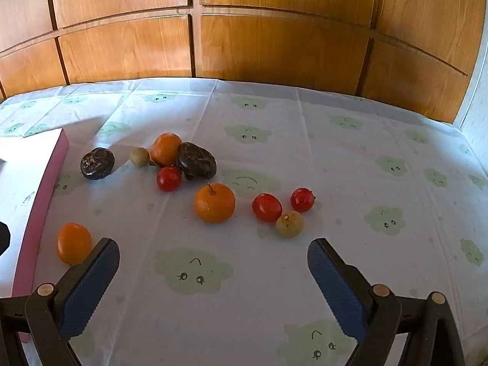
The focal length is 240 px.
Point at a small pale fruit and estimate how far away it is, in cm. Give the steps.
Location: (290, 223)
Edge pixels: (280, 235), (299, 213)
Size in pixels = √((299 - 280)² + (235 - 213)²) = 29 px
Physical size ≈ 2.7 cm
Distance = focal length × physical size / size in pixels = 240 × 2.7 / 29 = 22.3 cm
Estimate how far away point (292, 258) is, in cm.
20.0
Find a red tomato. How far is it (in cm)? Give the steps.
Location: (266, 206)
Edge pixels: (257, 217), (276, 198)
Size in pixels = √((276 - 257)² + (217 - 198)²) = 27 px
Physical size ≈ 2.6 cm
Distance = focal length × physical size / size in pixels = 240 × 2.6 / 27 = 23.1 cm
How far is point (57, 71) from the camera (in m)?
0.527
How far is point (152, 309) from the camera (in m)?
0.164
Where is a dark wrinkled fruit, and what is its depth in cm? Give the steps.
Location: (196, 162)
Edge pixels: (177, 160), (215, 160)
Size in pixels = 215 - 177 = 38 px
Physical size ≈ 4.2 cm
Distance = focal length × physical size / size in pixels = 240 × 4.2 / 38 = 26.5 cm
